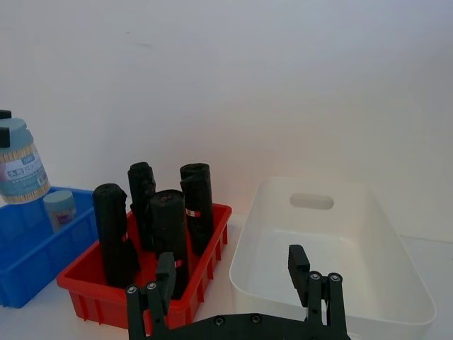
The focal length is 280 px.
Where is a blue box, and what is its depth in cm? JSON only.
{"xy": [35, 254], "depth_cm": 39.8}
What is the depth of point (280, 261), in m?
0.476
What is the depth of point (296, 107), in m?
0.508
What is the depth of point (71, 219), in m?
0.536
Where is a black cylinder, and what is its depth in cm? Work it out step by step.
Position in the image: (167, 202)
Endpoints: (154, 246), (185, 243)
Span in pixels = √((185 - 154)² + (246 - 243)²) = 31 px
True span ≈ 4.0 cm
Depth = focal length × true span / span in pixels = 280 × 4.0 / 31 = 36.1 cm
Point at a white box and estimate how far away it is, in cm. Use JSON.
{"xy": [342, 227], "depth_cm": 51.7}
